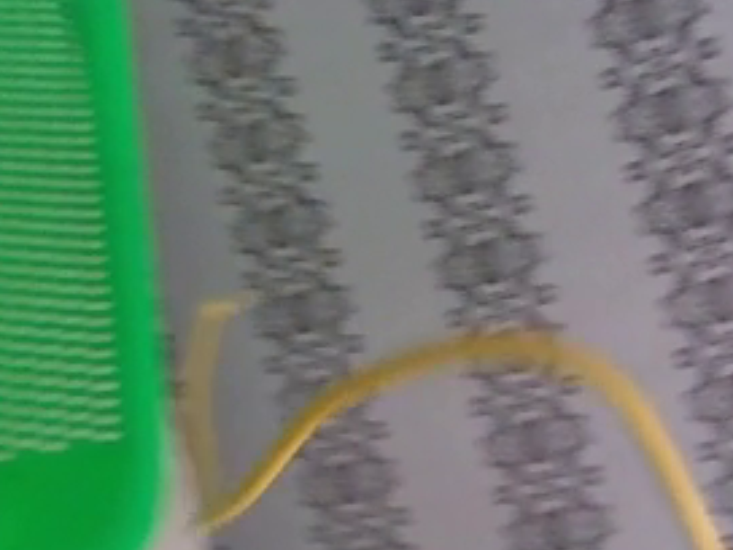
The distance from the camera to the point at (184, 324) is 0.74 m.
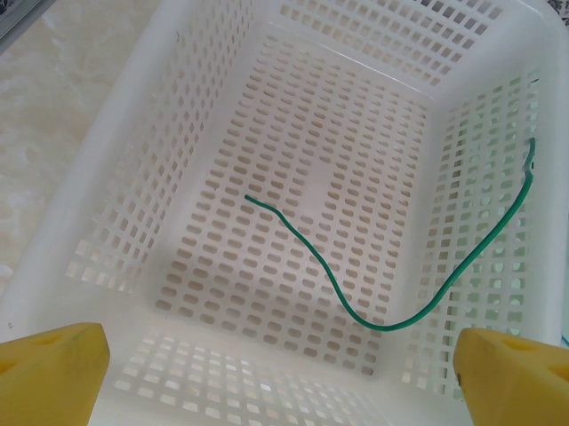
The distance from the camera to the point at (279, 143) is 0.29 m.
